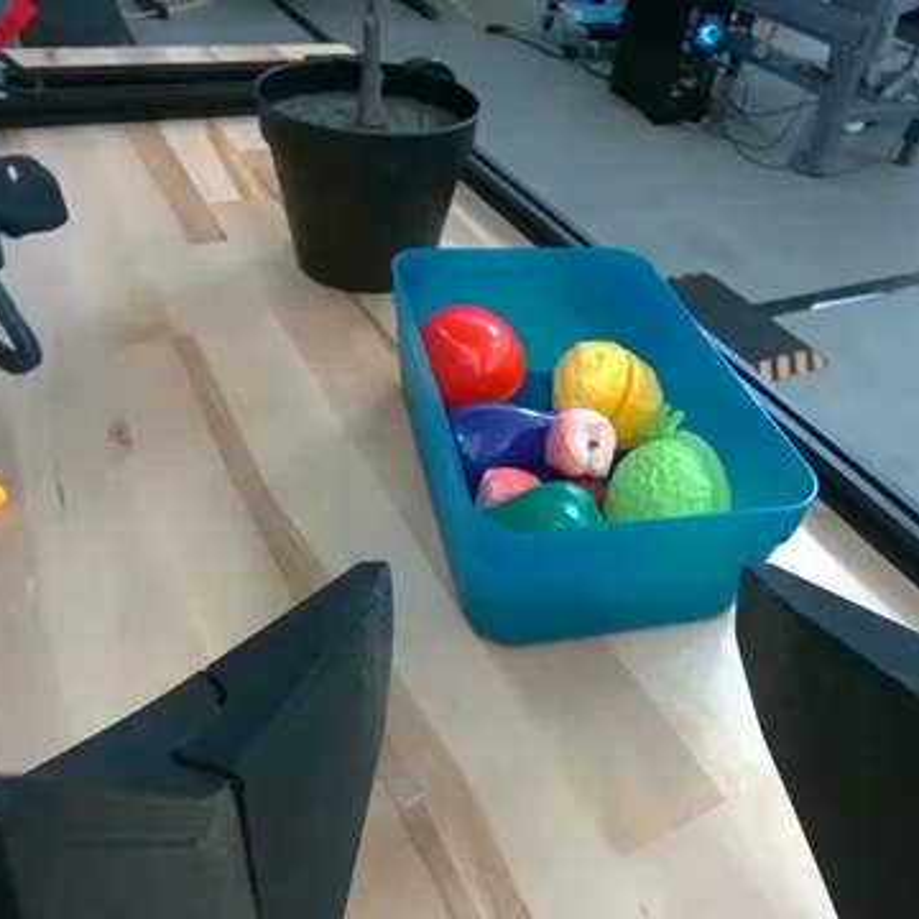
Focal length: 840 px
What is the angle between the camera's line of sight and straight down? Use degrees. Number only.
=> 49
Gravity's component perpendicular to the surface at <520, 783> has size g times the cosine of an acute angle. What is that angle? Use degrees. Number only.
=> 0
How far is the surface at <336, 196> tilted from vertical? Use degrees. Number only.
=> 13
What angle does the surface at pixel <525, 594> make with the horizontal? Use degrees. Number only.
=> 85
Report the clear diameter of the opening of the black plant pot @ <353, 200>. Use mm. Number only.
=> 111
